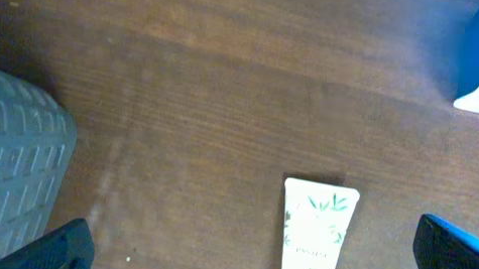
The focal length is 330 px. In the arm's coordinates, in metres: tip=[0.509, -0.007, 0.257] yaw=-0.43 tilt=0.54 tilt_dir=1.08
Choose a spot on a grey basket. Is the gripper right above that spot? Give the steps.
Grey basket: at (3, 127)
Where the gripper would land: (246, 171)
Gap right in the picture: about -0.163 m
Gap up in the picture: about 0.036 m
Picture right, in the arm's axes = (cos(yaw), sin(yaw)) = (cos(-0.43), sin(-0.43)) = (0.909, -0.417)
Picture up, in the arm's axes = (-sin(yaw), cos(yaw)) = (0.417, 0.909)
Move = gap right * picture right + gap up * picture up = -0.163 * (0.909, -0.417) + 0.036 * (0.417, 0.909) = (-0.133, 0.101) m
Target = tip + move = (0.509, -0.007) + (-0.133, 0.101) = (0.376, 0.094) m
Distance to move = sqrt((-0.133)^2 + 0.101^2) = 0.167 m
Lined up (within 0.02 m)? 0.167 >= 0.02, so no
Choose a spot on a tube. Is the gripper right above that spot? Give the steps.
Tube: at (319, 204)
Where the gripper would land: (246, 171)
Gap right in the picture: about 0.074 m
Gap up in the picture: about -0.031 m
Picture right, in the arm's axes = (cos(yaw), sin(yaw)) = (cos(-0.43), sin(-0.43)) = (0.909, -0.417)
Picture up, in the arm's axes = (-sin(yaw), cos(yaw)) = (0.417, 0.909)
Move = gap right * picture right + gap up * picture up = 0.074 * (0.909, -0.417) + (-0.031) * (0.417, 0.909) = (0.054, -0.059) m
Target = tip + move = (0.509, -0.007) + (0.054, -0.059) = (0.563, -0.066) m
Distance to move = sqrt(0.054^2 + (-0.059)^2) = 0.080 m
Lined up (within 0.02 m)? 0.080 >= 0.02, so no
